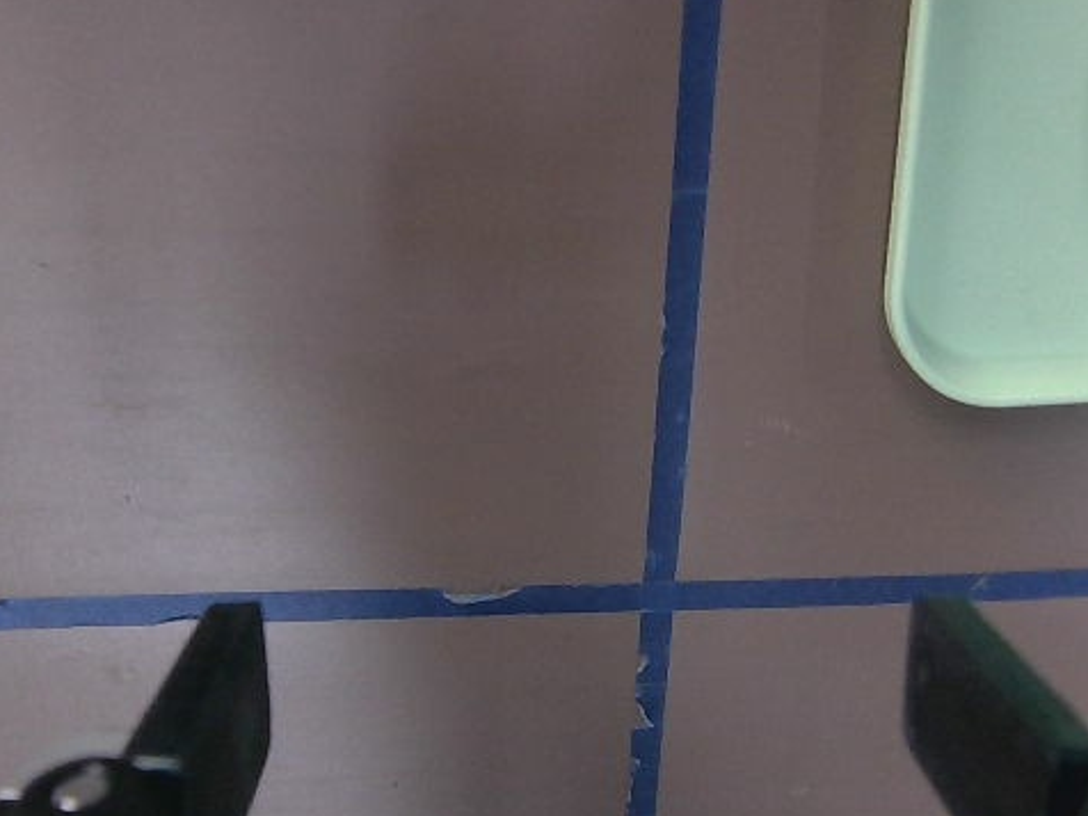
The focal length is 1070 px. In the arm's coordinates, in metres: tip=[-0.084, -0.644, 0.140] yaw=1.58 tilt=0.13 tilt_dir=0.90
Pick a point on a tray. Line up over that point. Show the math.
Tray: at (1054, 211)
Going straight down, the gripper lands at: (508, 364)
Offset right in the image: about 0.149 m
Offset up in the image: about 0.039 m
Image right, in the arm's axes = (cos(yaw), sin(yaw)) = (cos(1.58), sin(1.58)) = (-0.009, 1.000)
Image up, in the arm's axes = (-sin(yaw), cos(yaw)) = (-1.000, -0.009)
Move = offset right * image right + offset up * image up = 0.149 * (-0.009, 1.000) + 0.039 * (-1.000, -0.009) = (-0.040, 0.149) m
Goal = tip + move = (-0.084, -0.644) + (-0.040, 0.149) = (-0.124, -0.495) m
Distance to move = sqrt((-0.040)^2 + 0.149^2) = 0.154 m
Already lined up (within 0.02 m)? 0.154 >= 0.02, so no
